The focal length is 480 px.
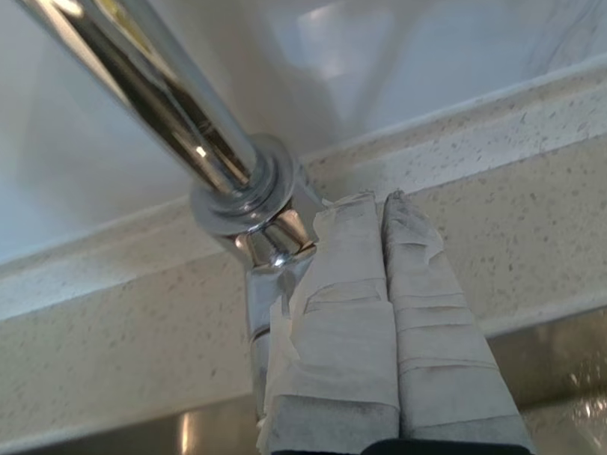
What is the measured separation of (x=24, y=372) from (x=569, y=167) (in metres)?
0.322

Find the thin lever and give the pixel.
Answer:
(260,318)

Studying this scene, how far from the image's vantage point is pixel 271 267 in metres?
0.179

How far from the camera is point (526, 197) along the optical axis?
23.5 cm

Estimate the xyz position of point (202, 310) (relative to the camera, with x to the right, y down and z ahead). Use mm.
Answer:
(-54, 45, 263)

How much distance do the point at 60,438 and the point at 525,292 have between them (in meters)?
0.251

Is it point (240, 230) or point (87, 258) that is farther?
point (87, 258)

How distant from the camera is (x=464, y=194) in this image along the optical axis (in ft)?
0.802

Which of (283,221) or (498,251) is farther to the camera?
(498,251)

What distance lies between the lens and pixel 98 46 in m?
0.105

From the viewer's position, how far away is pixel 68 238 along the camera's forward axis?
256mm

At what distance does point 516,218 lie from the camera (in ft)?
0.764

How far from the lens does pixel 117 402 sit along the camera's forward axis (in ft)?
0.846

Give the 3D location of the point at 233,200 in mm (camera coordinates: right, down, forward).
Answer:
(-22, -8, 154)

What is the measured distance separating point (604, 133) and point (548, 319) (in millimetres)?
100

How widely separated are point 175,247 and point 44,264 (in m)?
0.071

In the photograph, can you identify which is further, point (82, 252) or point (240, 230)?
point (82, 252)

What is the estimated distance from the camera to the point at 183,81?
0.394ft
